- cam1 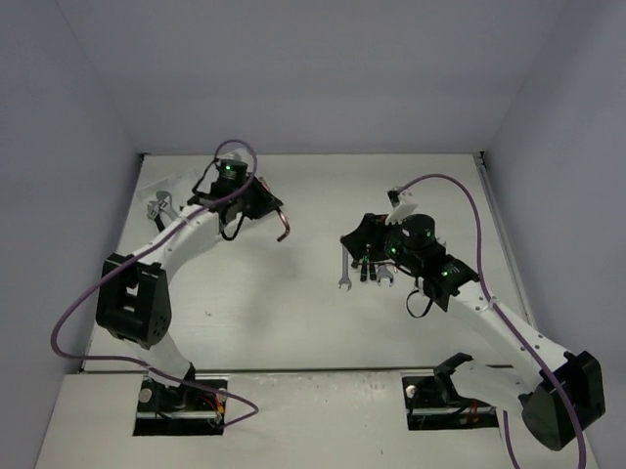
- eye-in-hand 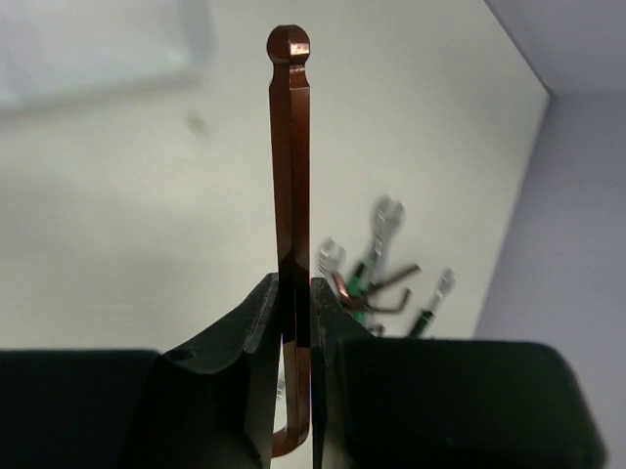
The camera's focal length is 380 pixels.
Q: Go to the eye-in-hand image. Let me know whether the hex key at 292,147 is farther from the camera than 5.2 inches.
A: No
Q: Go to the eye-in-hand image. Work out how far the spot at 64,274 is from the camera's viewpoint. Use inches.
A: Approx. 9.1 inches
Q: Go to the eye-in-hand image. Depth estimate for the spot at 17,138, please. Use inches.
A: Approx. 7.9 inches
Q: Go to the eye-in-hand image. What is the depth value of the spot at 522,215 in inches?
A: Approx. 29.0 inches
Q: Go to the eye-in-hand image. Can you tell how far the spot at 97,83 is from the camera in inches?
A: Approx. 8.4 inches
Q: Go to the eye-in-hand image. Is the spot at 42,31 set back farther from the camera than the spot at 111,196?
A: No
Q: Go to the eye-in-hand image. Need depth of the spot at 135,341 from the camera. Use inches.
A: Approx. 10.7 inches
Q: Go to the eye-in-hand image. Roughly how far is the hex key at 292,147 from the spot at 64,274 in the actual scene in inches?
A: Approx. 7.9 inches
